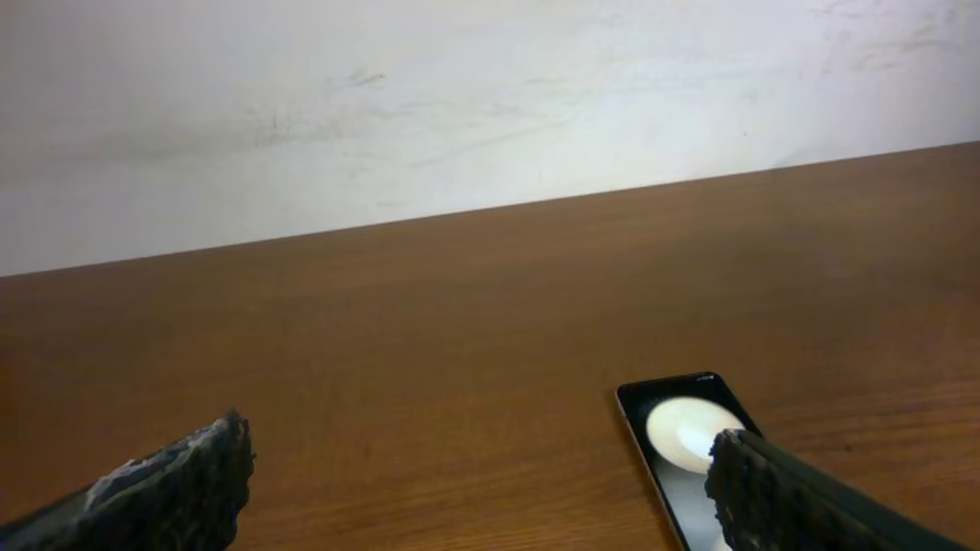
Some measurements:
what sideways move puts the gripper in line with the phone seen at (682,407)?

4.7 in right

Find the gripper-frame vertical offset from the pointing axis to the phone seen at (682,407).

5.3 in down

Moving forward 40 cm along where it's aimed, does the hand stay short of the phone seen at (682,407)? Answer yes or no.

No

